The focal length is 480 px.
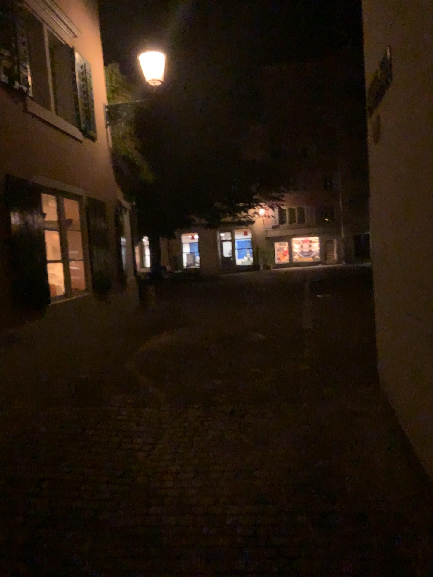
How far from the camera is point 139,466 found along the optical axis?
3326 mm

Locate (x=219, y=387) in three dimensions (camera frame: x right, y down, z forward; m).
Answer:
(0.03, 1.07, 4.89)

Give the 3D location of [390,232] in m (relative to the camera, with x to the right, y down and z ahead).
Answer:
(1.12, -0.32, 3.09)

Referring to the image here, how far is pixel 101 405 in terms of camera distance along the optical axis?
4500 mm

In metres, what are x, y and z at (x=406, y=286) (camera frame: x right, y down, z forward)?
(1.18, 0.03, 3.00)

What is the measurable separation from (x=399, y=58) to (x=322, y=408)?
2.69m

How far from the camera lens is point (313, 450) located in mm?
3271

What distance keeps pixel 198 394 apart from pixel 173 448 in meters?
1.18

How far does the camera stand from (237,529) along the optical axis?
8.23 feet

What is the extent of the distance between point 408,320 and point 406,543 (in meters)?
1.26

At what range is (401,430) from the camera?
3.18 m

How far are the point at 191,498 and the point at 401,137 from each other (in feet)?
7.88

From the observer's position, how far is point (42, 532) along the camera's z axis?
263 centimetres

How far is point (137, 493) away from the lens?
117 inches

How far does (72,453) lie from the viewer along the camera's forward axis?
359 cm

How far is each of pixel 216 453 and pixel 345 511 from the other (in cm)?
109

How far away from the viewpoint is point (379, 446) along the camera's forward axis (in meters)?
3.22
